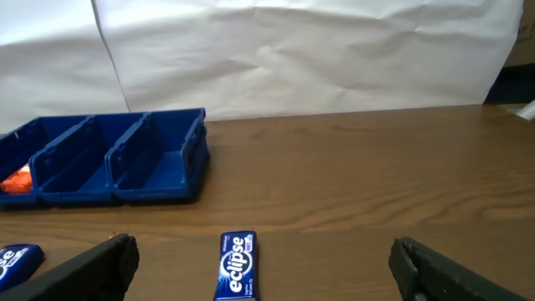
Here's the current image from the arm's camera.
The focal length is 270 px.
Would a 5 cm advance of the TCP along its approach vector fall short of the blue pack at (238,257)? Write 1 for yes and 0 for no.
1

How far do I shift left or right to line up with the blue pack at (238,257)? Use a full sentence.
The left-right offset of the blue pack at (238,257) with respect to the end effector is 29 mm to the left.

